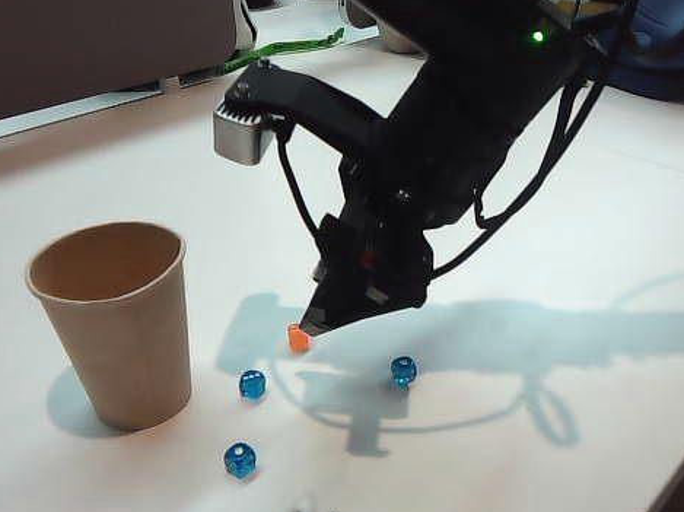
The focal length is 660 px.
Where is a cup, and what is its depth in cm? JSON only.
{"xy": [118, 323], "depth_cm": 30.6}
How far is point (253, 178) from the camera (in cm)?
62.7
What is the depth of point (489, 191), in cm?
60.1
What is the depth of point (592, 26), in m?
0.274
